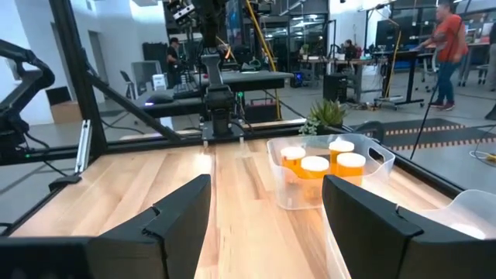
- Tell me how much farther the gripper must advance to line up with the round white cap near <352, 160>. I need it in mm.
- 288 millimeters
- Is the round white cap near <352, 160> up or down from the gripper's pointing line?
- down
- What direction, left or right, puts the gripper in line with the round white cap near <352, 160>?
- right
